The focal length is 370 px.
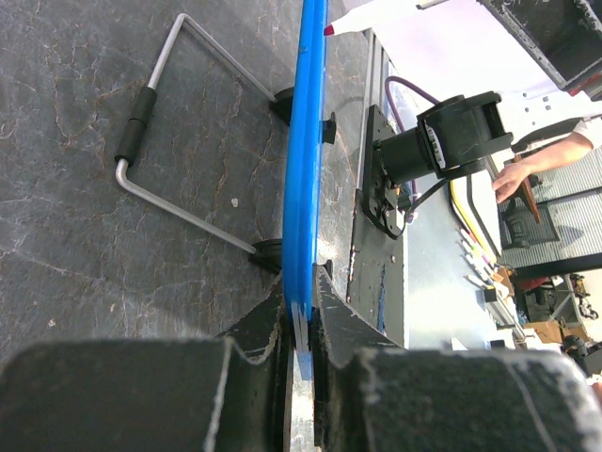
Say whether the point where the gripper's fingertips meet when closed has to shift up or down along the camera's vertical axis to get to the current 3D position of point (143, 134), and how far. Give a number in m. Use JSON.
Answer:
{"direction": "up", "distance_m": 0.074}

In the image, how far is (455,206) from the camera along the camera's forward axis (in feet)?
2.517

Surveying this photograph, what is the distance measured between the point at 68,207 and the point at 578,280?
4.848m

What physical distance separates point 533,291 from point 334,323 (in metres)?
4.786

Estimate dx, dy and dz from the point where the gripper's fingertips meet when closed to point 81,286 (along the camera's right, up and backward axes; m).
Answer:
(-0.102, -0.008, -0.020)

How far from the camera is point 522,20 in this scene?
0.498ft

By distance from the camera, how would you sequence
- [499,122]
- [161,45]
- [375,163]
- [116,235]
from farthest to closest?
1. [375,163]
2. [499,122]
3. [161,45]
4. [116,235]

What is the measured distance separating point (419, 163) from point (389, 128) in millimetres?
128

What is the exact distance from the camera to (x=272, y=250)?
0.864ft

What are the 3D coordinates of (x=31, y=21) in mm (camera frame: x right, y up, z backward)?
(-138, 103, -183)

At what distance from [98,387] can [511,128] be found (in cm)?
47.5

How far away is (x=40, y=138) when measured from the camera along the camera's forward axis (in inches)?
6.76

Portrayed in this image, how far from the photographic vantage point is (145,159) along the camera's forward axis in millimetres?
215

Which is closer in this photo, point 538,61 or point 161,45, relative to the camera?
point 538,61

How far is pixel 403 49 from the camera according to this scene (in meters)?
0.695

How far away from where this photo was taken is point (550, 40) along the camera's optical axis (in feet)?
0.536

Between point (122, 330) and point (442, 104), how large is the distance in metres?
0.382

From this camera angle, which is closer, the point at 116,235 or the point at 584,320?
the point at 116,235

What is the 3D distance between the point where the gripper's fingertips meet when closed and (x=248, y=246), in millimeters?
119

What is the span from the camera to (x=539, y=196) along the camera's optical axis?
4.130m

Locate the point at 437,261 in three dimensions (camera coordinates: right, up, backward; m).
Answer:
(0.214, -0.056, -0.602)

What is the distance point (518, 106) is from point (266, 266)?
0.346m

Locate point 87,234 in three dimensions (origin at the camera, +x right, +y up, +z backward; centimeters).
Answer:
(-10.6, -0.3, -17.8)

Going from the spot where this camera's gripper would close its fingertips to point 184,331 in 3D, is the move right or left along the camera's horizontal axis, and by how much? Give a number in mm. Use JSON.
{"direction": "left", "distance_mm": 66}

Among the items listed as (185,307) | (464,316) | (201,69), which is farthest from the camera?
(464,316)

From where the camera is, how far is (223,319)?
9.05 inches

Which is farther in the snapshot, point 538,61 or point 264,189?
point 264,189
